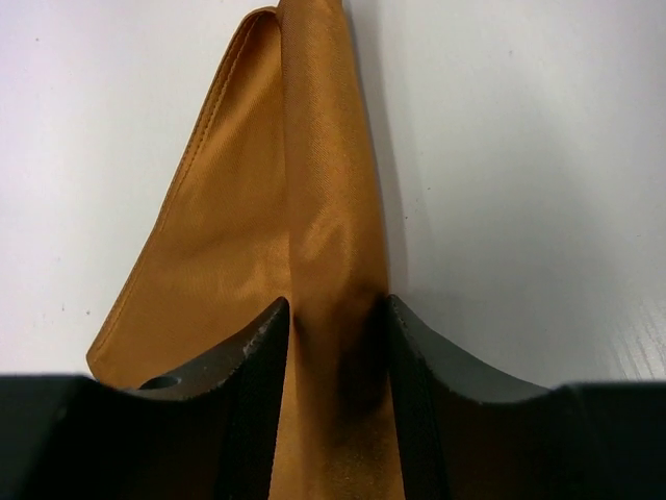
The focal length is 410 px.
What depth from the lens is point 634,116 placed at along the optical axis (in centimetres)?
12.4

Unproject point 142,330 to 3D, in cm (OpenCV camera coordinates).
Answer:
(-10.6, 4.3, 21.9)

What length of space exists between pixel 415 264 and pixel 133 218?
0.174 m

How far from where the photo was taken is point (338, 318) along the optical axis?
14.3 centimetres

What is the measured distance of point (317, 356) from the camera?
145 millimetres

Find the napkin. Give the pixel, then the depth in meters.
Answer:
(312,208), 0.151 meters

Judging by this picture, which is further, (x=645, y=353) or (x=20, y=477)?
(x=645, y=353)

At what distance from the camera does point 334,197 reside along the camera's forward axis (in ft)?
0.486

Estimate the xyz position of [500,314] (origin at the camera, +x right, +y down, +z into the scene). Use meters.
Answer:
(0.054, 0.021, 0.135)

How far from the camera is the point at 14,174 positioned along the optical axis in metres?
0.321

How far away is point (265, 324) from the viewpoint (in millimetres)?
115

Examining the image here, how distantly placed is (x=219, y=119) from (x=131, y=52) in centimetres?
11.4

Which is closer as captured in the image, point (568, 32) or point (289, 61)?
point (568, 32)

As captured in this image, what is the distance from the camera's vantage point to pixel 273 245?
0.182 meters

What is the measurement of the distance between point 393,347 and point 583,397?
0.084 m

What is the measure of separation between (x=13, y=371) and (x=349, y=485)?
273mm

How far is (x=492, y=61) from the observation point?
0.482 feet

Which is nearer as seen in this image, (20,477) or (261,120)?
(20,477)
